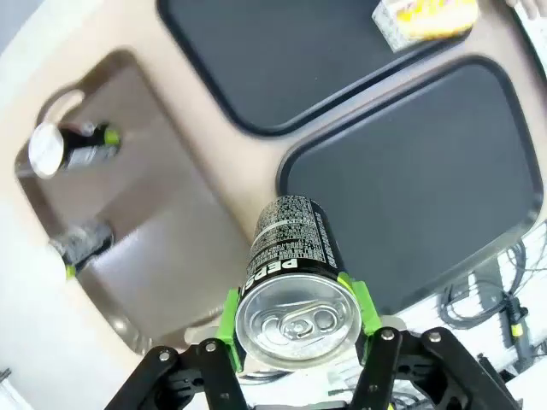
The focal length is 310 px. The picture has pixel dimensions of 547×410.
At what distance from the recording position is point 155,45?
12.63 inches

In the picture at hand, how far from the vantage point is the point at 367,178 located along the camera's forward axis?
0.349 metres

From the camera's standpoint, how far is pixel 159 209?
38.1 cm

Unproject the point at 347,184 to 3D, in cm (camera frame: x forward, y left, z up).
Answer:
(35.3, -8.6, 2.9)

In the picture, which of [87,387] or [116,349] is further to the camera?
[87,387]

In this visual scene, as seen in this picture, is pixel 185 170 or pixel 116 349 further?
pixel 116 349

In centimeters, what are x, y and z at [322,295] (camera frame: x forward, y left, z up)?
(12.0, -2.0, -3.4)

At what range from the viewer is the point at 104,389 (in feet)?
1.731

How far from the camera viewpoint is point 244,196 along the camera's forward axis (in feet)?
1.212

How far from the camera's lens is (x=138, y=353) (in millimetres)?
436

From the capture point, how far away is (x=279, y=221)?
183 millimetres

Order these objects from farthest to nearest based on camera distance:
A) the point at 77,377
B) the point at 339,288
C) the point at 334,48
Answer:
the point at 77,377 → the point at 334,48 → the point at 339,288

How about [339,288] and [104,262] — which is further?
[104,262]

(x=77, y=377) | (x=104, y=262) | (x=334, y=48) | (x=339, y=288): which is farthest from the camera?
(x=77, y=377)

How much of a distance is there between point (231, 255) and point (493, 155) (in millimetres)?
367

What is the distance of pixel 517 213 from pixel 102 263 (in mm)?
614

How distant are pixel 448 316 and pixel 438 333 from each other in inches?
22.56

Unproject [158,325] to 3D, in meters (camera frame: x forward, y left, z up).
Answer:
(0.440, 0.180, -0.181)

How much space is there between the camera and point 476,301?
540 mm

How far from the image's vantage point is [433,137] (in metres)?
0.327

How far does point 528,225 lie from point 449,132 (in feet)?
0.650

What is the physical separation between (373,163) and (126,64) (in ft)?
1.066

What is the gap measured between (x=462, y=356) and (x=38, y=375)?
93.4 cm
